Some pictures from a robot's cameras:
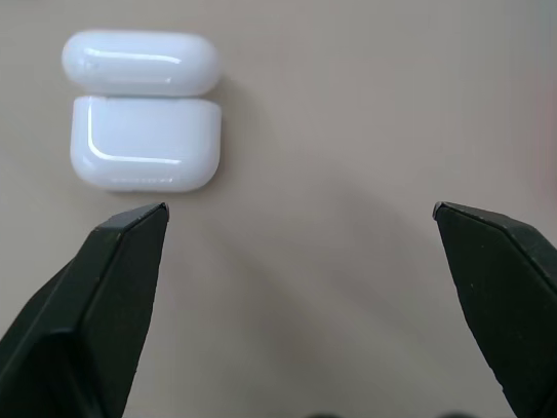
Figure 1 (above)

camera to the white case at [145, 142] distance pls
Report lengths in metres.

Roughly 0.126 metres

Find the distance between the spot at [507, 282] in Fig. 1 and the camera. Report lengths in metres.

Roughly 0.075 metres

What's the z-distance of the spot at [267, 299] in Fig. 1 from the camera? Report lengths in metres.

Roughly 0.126 metres

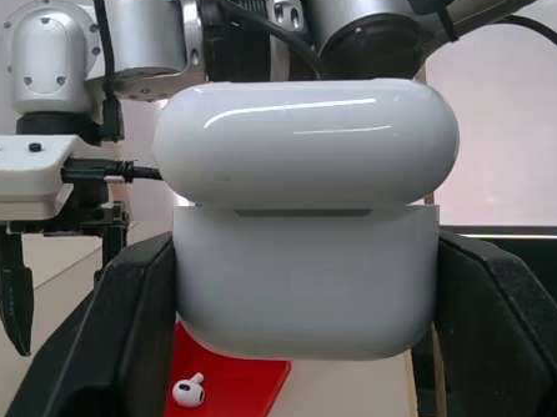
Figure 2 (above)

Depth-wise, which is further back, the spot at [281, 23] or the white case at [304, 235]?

The spot at [281, 23]

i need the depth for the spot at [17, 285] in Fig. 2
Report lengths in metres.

Roughly 0.256 metres

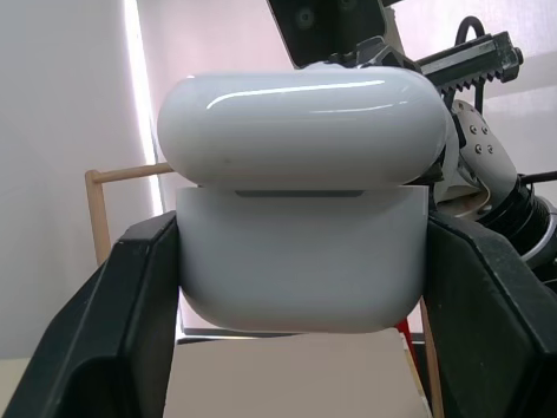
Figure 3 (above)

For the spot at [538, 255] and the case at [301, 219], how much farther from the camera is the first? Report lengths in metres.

Roughly 0.229 metres

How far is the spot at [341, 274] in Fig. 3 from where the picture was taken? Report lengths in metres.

Roughly 0.091 metres

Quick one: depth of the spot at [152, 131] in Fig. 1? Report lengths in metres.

Roughly 0.127 metres

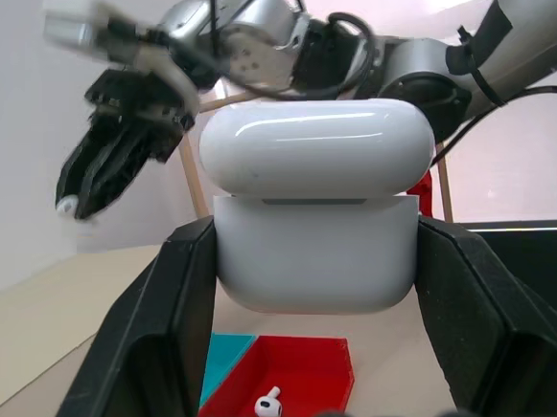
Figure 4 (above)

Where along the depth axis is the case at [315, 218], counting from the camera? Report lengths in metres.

Roughly 0.088 metres

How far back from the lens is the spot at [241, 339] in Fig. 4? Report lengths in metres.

Roughly 0.318 metres

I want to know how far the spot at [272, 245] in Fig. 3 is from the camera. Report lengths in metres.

Roughly 0.092 metres

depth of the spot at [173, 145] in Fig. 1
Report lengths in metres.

Roughly 0.127 metres

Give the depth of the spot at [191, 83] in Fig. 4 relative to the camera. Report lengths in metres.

Roughly 0.286 metres

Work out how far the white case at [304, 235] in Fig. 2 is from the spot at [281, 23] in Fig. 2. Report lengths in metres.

Roughly 0.221 metres

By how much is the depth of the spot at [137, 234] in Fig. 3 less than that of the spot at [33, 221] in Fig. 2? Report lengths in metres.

0.148 metres

